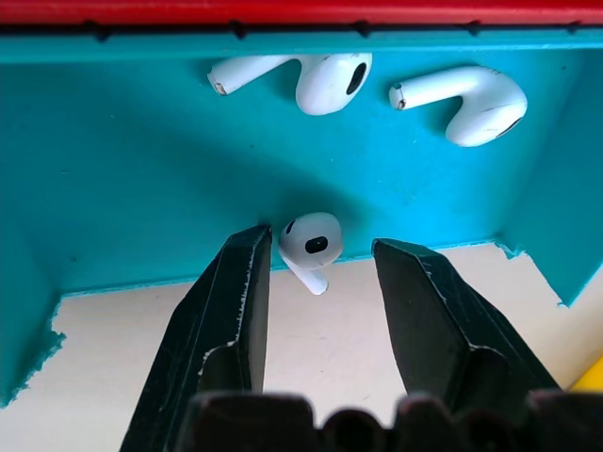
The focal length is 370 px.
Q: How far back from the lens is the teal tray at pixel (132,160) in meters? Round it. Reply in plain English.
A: Depth: 0.08 metres.
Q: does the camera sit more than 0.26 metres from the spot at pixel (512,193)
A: no
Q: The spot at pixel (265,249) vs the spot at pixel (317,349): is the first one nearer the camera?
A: yes
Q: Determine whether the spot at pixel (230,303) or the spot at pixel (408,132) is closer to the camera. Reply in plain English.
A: That would be the spot at pixel (230,303).
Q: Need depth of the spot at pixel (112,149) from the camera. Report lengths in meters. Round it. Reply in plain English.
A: I'd estimate 0.08 metres.
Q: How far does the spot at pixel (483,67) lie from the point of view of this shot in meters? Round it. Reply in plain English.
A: About 0.08 metres from the camera.
